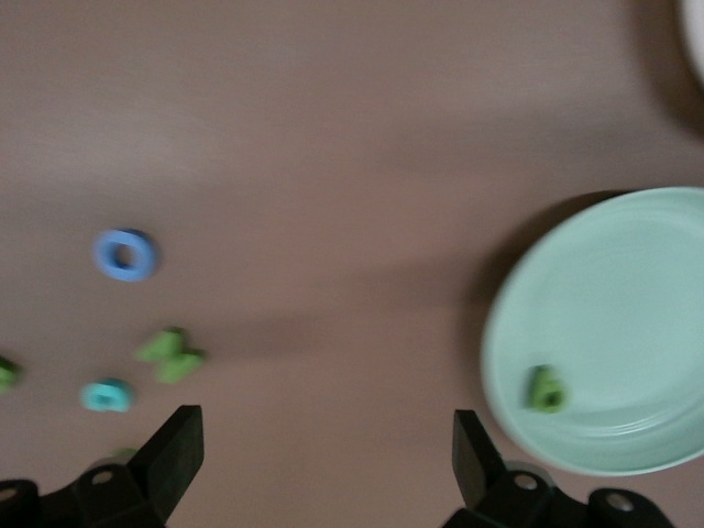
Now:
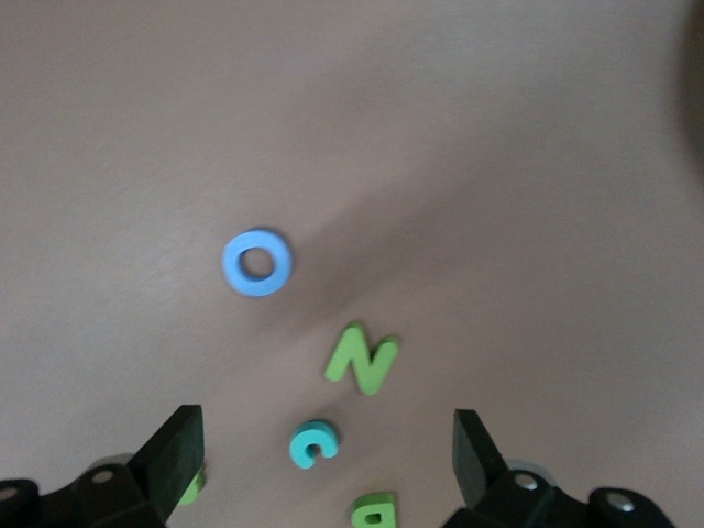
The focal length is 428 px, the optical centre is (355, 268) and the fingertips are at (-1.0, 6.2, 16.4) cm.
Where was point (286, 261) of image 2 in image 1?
[148, 265]
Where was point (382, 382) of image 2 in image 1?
[180, 379]
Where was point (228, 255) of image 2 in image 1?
[101, 240]
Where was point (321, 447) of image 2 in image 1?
[111, 401]
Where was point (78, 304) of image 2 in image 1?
out of view
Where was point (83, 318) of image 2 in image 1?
out of view
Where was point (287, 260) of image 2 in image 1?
[149, 265]
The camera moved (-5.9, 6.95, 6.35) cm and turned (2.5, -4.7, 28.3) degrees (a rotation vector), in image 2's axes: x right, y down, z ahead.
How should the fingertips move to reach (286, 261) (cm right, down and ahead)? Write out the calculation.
Same point in image 1: (148, 265)
Lens distortion: small
With the camera's turn undone = (148, 265) rotated by (-2.5, 4.7, -28.3) degrees = (214, 370)
Parallax in y = 370 - 261 = 109 px
Pixels from centre = 370 - 268 = 102 px
Depth = (focal length * move down - pixels from centre * move ahead) / parallax = (428 * 6.95 - 102 * 6.35) / 109 = (2974.6 - 647.7) / 109 = 2326.9 / 109 = 21.3 cm
Right of the camera = (x - centre x) * depth / focal length = (286 - 355) * 21.3 / 428 = -3.4 cm
Down from the camera = (y - centre y) * depth / focal length = (261 - 268) * 21.3 / 428 = -0.3 cm
From the fingertips = (right, down, depth) - fingertips = (-3.4, -0.3, 21.3) - (-1.0, 6.2, 16.4) = (-2.4, -6.5, 4.9) cm
Would the fingertips close on that exact spot? no
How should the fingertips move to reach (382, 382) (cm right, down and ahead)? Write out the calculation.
Same point in image 1: (180, 379)
Lens distortion: small
With the camera's turn undone = (180, 379) rotated by (-2.5, 4.7, -28.3) degrees = (292, 457)
Parallax in x = 292 - 382 = -90 px
Pixels from centre = 292 - 355 = -63 px
Depth = (focal length * move right - pixels from centre * move ahead) / parallax = (428 * (-5.9) - (-63) * 6.35) / (-90) = (-2525.2 - (-400.05)) / (-90) = -2125.15 / (-90) = 23.6 cm
Right of the camera = (x - centre x) * depth / focal length = (382 - 355) * 23.6 / 428 = 1.5 cm
Down from the camera = (y - centre y) * depth / focal length = (382 - 268) * 23.6 / 428 = 6.3 cm
From the fingertips = (right, down, depth) - fingertips = (1.5, 6.3, 23.6) - (-1.0, 6.2, 16.4) = (2.5, 0.1, 7.2) cm
Would the fingertips close on that exact spot? no
